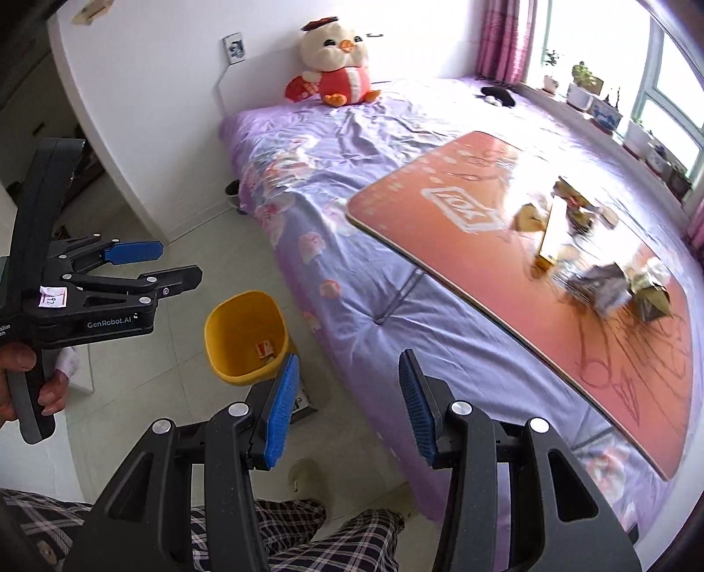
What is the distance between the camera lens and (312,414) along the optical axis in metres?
0.836

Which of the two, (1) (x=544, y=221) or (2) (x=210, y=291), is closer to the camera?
(1) (x=544, y=221)

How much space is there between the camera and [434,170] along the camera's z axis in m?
0.324

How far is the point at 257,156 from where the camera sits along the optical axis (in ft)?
2.518

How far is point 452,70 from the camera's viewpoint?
1286 millimetres

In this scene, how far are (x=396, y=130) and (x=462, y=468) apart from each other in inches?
42.78

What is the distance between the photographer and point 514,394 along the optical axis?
0.387m

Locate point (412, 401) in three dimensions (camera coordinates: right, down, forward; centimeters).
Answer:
(2.3, 4.3, 9.6)

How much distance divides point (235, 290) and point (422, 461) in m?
1.030

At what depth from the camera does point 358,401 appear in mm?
465

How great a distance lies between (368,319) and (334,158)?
0.546 metres

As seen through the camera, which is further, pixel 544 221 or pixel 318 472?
pixel 318 472

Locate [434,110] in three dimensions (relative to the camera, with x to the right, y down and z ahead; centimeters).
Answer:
(37.9, -83.2, 101.0)

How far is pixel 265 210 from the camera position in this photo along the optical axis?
0.718 meters

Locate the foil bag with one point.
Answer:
[605,286]

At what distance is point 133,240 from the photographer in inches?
55.46

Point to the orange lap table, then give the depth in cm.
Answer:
[440, 237], 25.3 cm

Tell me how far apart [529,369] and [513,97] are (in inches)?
72.54

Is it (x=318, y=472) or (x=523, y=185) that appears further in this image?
(x=318, y=472)
